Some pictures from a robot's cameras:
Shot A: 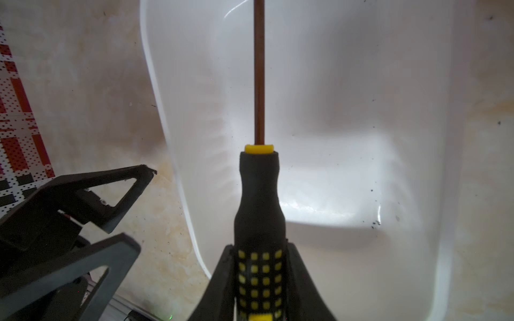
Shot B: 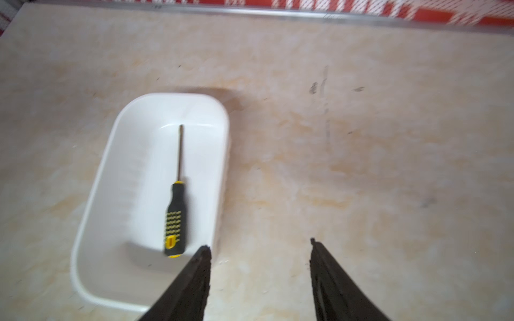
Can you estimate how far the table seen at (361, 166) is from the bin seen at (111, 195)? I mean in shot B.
About 356 mm, straight-line.

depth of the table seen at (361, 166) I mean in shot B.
Roughly 270 mm.

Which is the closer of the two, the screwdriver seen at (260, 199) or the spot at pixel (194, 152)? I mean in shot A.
I'd say the screwdriver seen at (260, 199).

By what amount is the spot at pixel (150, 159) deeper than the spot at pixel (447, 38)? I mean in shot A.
It's 145 mm farther away.

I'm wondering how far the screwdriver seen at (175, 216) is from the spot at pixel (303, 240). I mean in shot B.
Around 181 mm.

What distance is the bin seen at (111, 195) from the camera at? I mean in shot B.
242 mm, roughly.

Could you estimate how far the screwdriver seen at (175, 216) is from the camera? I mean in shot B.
About 255 mm from the camera.

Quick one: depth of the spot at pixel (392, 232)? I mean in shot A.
That's 141 mm.

